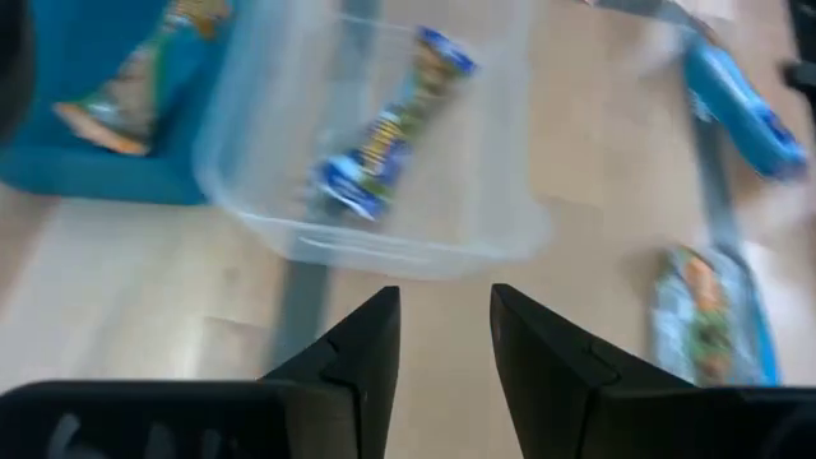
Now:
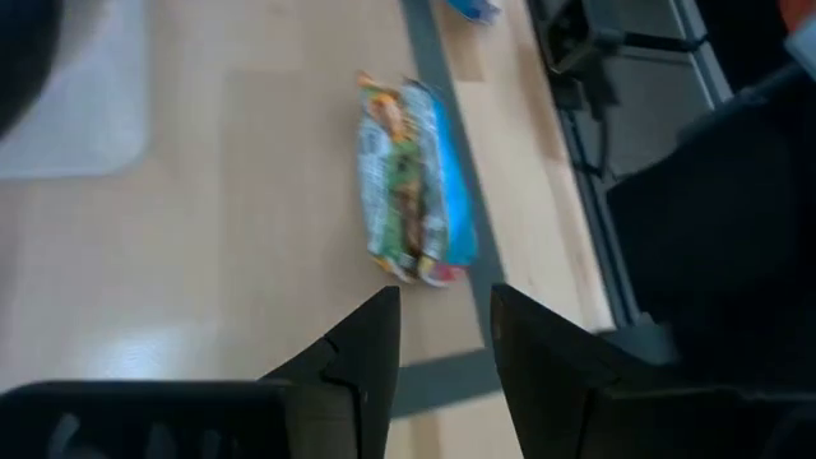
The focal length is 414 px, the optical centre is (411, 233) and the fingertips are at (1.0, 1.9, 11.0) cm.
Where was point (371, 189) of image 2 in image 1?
[668, 351]
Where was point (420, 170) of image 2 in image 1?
[726, 346]
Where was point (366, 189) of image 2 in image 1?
[661, 350]
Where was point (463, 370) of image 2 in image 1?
out of view
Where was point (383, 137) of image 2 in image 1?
[686, 300]
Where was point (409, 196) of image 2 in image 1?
[714, 374]
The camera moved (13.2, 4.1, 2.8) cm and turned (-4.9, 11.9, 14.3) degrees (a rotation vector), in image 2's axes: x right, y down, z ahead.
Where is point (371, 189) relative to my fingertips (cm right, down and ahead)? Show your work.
Match in image 1: (668, 351)
Lens distortion: small
Without the rotation = (668, 351) rotated by (4.9, -11.9, -14.3) degrees = (573, 255)
Disparity in x = 573 - 371 = 202 px
Pixels from centre = 573 - 411 = 162 px
Depth = (focal length · move right - pixels from centre · move ahead) / disparity = (414 · 13.2 - 162 · 2.8) / 202 = (5464.8 - 453.6) / 202 = 5011.2 / 202 = 24.8 cm
Right of the camera = (x - centre x) · depth / focal length = (371 - 411) · 24.8 / 414 = -2.4 cm
Down from the camera = (y - centre y) · depth / focal length = (189 - 233) · 24.8 / 414 = -2.6 cm
Offset = (right, down, depth) - fingertips = (-2.4, -2.6, 24.8) - (1.0, 1.9, 11.0) = (-3.4, -4.5, 13.8) cm
Between the fingers? no
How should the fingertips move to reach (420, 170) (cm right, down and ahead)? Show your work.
Match in image 1: (726, 346)
Lens distortion: small
Without the rotation = (726, 346) rotated by (4.9, -11.9, -14.3) degrees = (616, 237)
Disparity in x = 616 - 420 = 196 px
Pixels from centre = 616 - 411 = 205 px
Depth = (focal length · move right - pixels from centre · move ahead) / disparity = (414 · 13.2 - 205 · 2.8) / 196 = (5464.8 - 574) / 196 = 4890.8 / 196 = 25.0 cm
Right of the camera = (x - centre x) · depth / focal length = (420 - 411) · 25.0 / 414 = 0.5 cm
Down from the camera = (y - centre y) · depth / focal length = (170 - 233) · 25.0 / 414 = -3.8 cm
Offset = (right, down, depth) - fingertips = (0.5, -3.8, 25.0) - (1.0, 1.9, 11.0) = (-0.5, -5.7, 14.0) cm
Between the fingers? no
